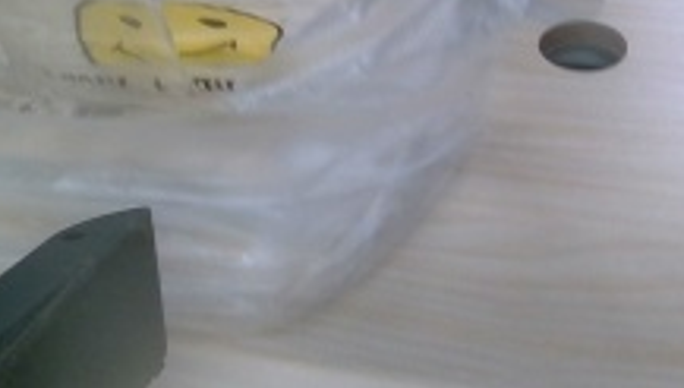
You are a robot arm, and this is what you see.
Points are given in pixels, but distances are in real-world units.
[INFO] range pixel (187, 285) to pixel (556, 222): 0.161 m.
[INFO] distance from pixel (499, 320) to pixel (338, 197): 0.083 m.
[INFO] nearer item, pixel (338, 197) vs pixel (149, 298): Pixel (149, 298).
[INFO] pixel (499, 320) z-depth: 0.272 m.
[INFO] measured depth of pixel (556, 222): 0.302 m.
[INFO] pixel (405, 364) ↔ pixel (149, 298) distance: 0.186 m.
